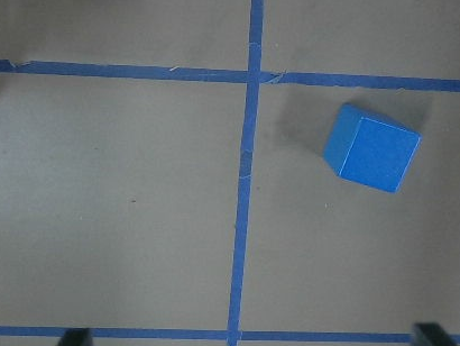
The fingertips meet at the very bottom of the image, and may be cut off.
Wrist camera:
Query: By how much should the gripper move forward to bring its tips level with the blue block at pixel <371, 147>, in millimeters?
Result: Approximately 227 millimeters
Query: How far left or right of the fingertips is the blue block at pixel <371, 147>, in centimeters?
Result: Right: 10.6 centimeters
